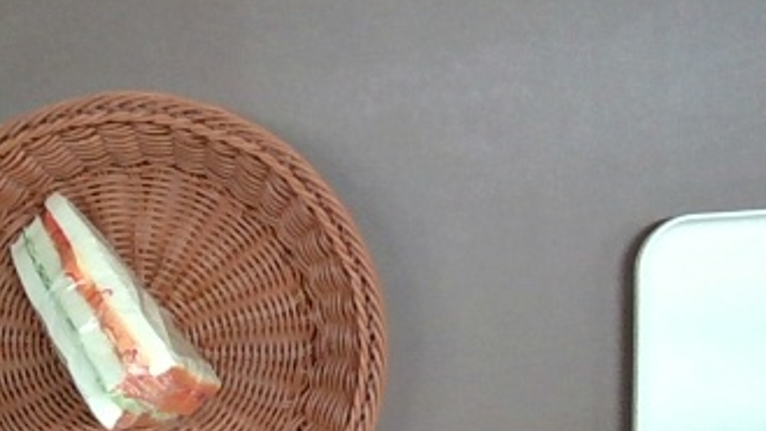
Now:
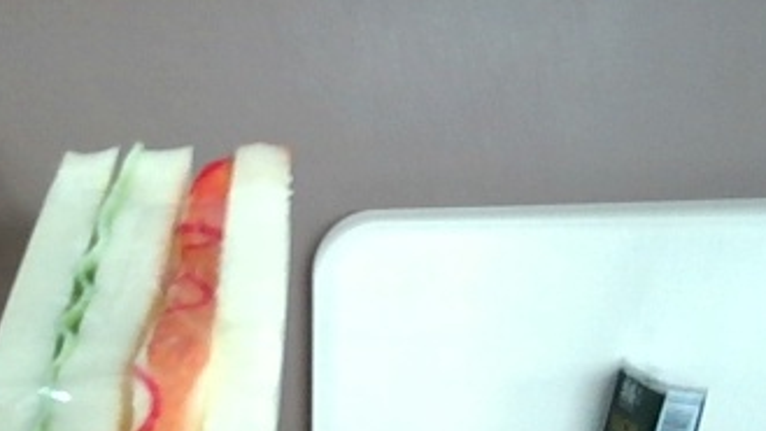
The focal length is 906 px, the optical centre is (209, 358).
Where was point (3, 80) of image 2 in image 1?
[372, 115]
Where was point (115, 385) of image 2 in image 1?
out of view
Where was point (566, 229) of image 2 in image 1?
out of view
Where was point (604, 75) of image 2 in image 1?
out of view
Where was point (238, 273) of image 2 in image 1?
out of view
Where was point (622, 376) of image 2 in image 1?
out of view
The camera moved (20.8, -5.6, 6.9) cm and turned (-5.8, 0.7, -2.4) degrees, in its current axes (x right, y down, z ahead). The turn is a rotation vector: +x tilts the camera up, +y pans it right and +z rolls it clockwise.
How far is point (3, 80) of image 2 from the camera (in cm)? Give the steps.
In image 1: (372, 115)
Lens distortion: small
Without the rotation = (372, 115) rotated by (5.8, -0.7, 2.4) degrees = (378, 21)
Parallax in x = 378 - 3 = 375 px
Pixels from centre = 378 - 209 = 169 px
Depth = (focal length · move right - pixels from centre · move ahead) / parallax = (906 · 20.8 - 169 · 6.9) / 375 = (18844.8 - 1166.1) / 375 = 17678.7 / 375 = 47.1 cm
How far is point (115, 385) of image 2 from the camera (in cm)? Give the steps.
In image 1: out of view, so can't triangulate
Depth by eye ≈ 15.0 cm
